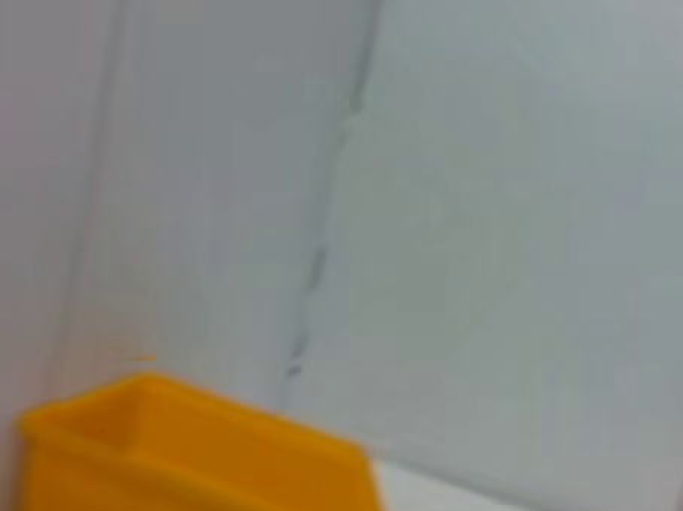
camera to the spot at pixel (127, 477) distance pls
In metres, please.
0.545 m.
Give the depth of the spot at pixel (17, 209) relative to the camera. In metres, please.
0.518 m.
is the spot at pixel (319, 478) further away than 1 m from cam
Nope.
